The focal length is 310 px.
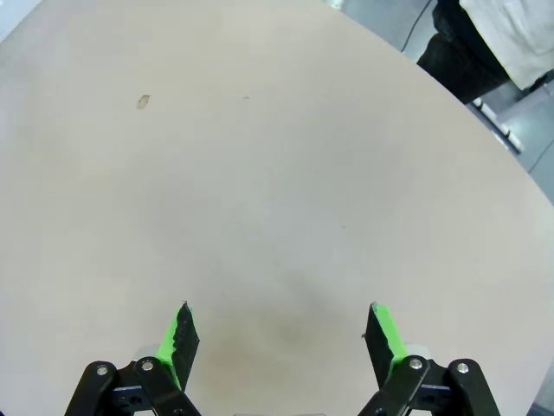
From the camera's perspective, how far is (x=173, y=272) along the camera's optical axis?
9.50 inches

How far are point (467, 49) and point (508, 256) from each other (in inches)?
19.34

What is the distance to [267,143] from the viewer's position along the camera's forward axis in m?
0.271

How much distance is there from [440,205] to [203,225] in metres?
0.227

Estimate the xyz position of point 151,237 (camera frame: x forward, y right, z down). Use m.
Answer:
(0.243, -0.104, 0.015)

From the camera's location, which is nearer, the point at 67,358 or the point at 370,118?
the point at 67,358

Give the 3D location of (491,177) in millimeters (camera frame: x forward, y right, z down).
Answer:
(306, 248, -50)

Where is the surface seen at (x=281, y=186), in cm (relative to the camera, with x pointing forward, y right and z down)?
(26.6, 0.2, -2.8)

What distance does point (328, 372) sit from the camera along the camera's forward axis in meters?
0.244

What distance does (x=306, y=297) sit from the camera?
25.3cm

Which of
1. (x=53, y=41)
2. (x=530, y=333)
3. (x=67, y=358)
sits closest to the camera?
(x=67, y=358)

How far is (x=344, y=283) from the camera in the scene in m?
0.260

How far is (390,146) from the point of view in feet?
0.951

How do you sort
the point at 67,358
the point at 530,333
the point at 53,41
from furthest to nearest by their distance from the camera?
the point at 530,333 → the point at 53,41 → the point at 67,358

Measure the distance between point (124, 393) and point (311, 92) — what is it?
28.4cm

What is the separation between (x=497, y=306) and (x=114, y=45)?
505mm

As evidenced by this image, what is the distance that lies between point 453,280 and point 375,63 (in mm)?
244

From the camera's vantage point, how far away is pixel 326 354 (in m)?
0.247

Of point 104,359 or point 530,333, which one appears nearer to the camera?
point 104,359

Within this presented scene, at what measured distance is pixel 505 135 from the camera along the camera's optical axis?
1.307 meters

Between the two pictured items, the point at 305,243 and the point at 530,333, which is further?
the point at 530,333

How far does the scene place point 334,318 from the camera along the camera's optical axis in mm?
253

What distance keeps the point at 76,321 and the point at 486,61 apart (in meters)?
0.808
